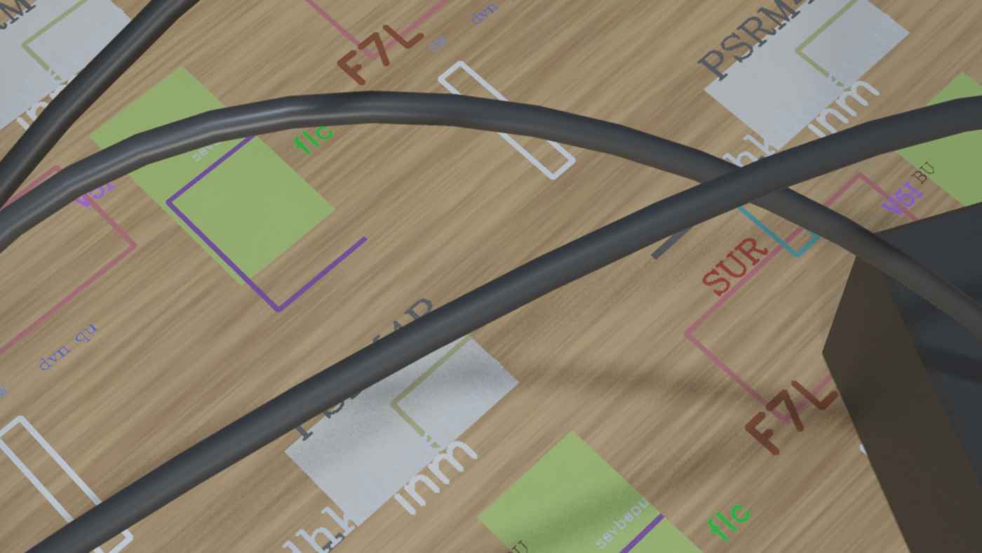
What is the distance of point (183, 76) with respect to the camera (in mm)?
596

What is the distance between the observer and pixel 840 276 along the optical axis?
559mm

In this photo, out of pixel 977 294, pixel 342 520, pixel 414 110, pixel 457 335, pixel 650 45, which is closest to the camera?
pixel 457 335

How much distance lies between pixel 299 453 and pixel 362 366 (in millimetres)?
222

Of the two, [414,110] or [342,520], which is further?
[342,520]

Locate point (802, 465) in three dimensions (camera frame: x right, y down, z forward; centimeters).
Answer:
(9.1, 5.5, 53.1)

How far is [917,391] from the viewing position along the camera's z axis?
18.66 inches

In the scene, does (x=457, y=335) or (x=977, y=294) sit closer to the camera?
(x=457, y=335)

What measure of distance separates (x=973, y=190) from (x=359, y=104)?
28.6 cm

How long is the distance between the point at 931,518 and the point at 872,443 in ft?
0.122

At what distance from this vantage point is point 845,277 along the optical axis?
55.9 centimetres

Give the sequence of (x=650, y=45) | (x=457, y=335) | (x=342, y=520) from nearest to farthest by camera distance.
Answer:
(x=457, y=335)
(x=342, y=520)
(x=650, y=45)

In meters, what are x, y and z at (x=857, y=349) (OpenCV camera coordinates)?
(0.103, 0.021, 0.512)

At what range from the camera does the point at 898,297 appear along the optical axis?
47.1 centimetres

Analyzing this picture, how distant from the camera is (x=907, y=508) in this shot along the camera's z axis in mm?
508

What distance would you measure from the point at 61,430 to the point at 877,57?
0.285 meters

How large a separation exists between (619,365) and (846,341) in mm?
69

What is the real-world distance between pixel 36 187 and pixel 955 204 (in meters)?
0.319

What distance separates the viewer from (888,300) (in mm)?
476

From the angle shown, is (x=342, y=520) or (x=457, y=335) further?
(x=342, y=520)

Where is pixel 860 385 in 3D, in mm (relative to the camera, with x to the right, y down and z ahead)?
(105, 31, 518)

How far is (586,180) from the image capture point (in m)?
0.576

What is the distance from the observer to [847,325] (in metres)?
0.514
